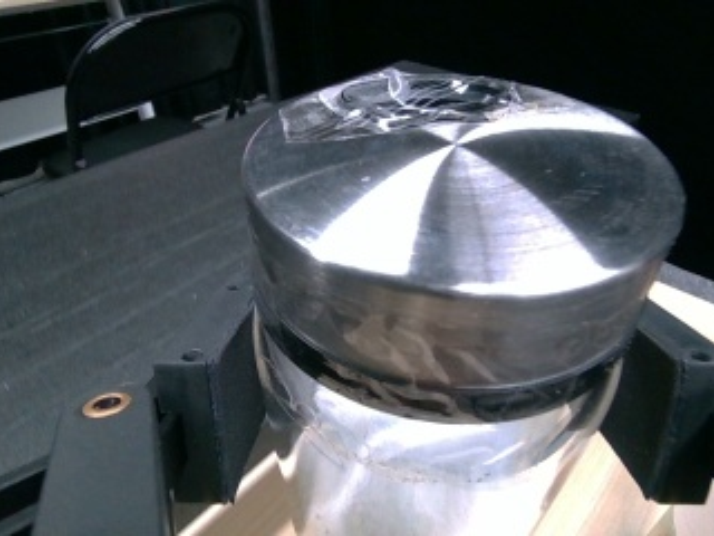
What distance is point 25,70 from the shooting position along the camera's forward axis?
1654 mm

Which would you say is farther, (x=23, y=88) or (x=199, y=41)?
(x=23, y=88)

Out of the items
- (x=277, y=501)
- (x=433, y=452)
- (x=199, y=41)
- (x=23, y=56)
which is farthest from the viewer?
(x=23, y=56)

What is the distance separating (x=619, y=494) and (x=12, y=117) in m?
1.896

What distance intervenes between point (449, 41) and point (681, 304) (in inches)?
26.74

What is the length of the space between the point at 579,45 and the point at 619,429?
820 millimetres

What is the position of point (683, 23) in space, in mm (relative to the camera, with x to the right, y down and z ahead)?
(435, -326, 620)

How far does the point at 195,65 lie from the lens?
981 mm

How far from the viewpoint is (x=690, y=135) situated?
0.667 m

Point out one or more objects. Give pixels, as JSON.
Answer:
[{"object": "jar", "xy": [440, 336]}]

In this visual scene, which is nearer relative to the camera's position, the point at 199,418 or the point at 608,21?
the point at 199,418

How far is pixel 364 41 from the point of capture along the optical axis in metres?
1.096

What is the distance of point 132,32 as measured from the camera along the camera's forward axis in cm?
86.0

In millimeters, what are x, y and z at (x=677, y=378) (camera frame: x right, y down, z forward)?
(48, 17, 70)

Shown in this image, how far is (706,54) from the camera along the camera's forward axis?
2.010ft

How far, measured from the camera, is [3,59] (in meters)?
1.606

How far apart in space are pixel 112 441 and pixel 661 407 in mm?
79

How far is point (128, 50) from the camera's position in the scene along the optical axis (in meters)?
0.876
